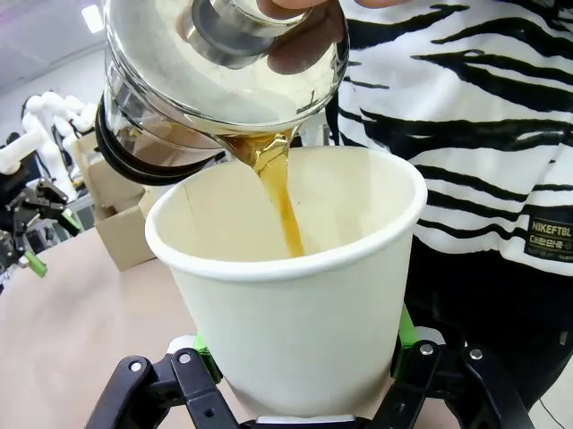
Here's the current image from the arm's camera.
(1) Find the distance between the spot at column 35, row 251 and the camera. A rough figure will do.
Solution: Approx. 169 cm
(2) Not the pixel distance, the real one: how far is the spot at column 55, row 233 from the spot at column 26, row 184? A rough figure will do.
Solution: Approx. 219 cm
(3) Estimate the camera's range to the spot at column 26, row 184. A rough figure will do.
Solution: Approx. 35 cm
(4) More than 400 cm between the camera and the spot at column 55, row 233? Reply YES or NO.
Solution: NO
